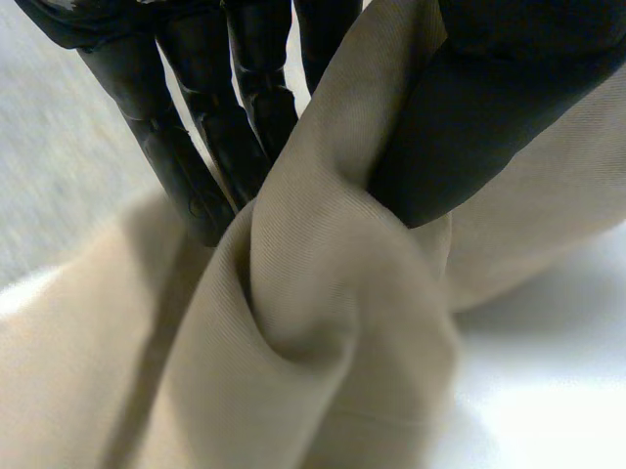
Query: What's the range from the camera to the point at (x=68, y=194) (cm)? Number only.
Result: 59.2
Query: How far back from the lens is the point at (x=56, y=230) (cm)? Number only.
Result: 59.5
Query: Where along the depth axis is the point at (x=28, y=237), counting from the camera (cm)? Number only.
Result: 57.9
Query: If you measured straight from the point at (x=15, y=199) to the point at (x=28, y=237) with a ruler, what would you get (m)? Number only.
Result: 0.060
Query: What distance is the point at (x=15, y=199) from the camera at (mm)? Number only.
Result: 560
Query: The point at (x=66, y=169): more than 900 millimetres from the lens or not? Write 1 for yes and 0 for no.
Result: 0
